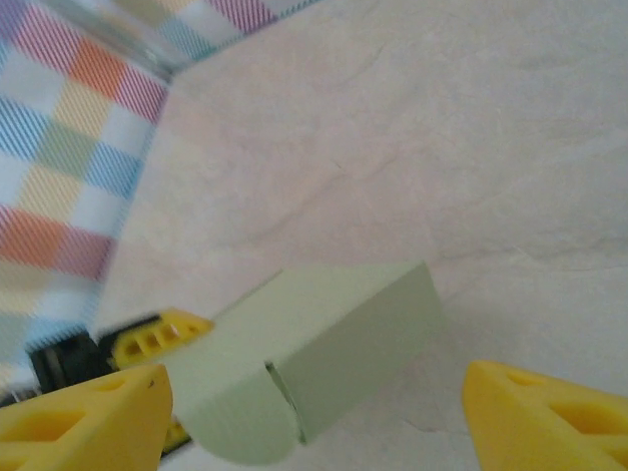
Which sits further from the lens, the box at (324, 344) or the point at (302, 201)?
point at (302, 201)
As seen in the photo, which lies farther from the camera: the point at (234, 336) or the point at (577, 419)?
point at (234, 336)
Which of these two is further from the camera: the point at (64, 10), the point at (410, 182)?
point at (64, 10)
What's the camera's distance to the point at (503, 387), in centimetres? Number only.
8
